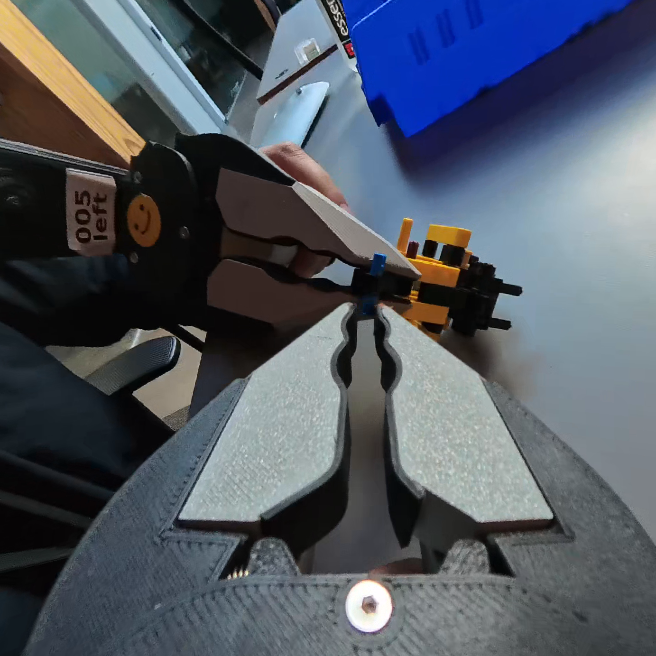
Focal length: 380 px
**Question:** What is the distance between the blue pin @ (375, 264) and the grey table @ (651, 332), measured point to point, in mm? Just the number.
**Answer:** 120

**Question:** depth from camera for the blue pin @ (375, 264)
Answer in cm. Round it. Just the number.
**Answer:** 14

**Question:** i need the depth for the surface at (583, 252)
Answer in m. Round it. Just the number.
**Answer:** 0.19

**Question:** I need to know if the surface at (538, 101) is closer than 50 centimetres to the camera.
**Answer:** Yes

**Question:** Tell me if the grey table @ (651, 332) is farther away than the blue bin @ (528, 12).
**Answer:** No

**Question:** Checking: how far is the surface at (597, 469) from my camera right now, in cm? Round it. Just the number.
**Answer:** 13

